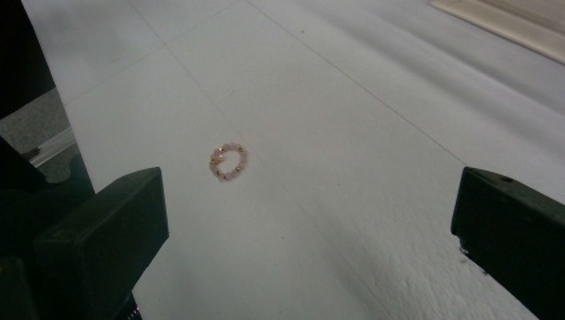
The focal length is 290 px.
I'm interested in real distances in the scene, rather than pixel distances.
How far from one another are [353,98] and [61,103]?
0.26m

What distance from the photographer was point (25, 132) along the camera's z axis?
1216 mm

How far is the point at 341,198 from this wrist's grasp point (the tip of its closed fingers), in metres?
0.07

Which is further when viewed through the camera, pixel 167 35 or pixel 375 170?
pixel 167 35

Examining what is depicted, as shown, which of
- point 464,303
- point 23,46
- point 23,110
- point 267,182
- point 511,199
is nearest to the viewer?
point 511,199

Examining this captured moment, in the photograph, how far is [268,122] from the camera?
211mm

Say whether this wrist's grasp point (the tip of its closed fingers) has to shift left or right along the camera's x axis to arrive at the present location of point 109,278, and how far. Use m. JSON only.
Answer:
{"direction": "left", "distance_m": 0.047}

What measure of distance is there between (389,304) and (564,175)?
0.12 metres

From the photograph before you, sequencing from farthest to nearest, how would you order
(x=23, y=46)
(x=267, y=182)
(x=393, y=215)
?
(x=23, y=46), (x=267, y=182), (x=393, y=215)

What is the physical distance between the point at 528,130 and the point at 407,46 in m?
0.10

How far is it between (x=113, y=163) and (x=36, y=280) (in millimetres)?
184

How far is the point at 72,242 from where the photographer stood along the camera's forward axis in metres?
0.05

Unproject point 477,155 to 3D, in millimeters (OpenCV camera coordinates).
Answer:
(118, -3, 172)

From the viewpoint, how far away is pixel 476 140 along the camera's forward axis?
177 millimetres

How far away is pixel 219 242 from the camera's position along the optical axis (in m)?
0.17

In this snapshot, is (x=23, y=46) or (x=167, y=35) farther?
(x=23, y=46)

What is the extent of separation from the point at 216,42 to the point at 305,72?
97mm

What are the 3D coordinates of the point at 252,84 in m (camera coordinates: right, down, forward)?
(-0.023, -0.061, 0.232)

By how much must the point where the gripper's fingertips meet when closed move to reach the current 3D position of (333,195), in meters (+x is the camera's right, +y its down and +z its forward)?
(0.023, 0.013, 0.063)

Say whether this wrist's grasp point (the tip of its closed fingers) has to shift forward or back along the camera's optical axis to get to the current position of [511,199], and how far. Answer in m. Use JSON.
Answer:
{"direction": "back", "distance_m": 0.042}

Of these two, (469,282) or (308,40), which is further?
(308,40)

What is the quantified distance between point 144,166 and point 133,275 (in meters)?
0.15

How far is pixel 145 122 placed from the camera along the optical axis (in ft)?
0.76

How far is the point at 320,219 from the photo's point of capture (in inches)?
6.69

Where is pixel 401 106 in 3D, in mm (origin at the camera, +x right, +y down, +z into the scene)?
(83, -38, 198)

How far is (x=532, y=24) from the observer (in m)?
0.21

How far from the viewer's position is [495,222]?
0.07 metres
